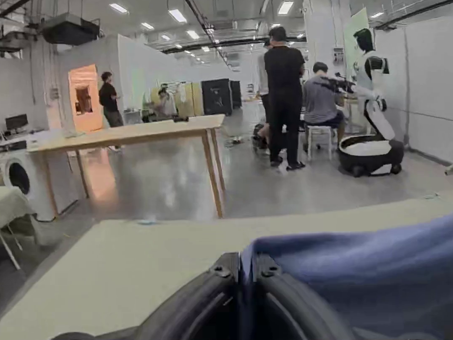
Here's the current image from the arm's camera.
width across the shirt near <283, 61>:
38.3 centimetres
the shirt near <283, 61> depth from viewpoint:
250.9 centimetres
